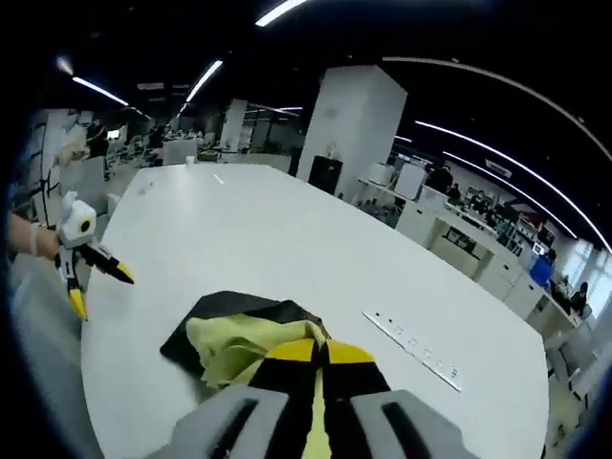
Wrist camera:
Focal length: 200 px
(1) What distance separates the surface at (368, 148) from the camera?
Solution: It's 8.7 feet away.
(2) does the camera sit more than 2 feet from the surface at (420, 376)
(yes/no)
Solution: No
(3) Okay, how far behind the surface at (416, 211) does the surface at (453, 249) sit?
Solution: by 5.4 feet
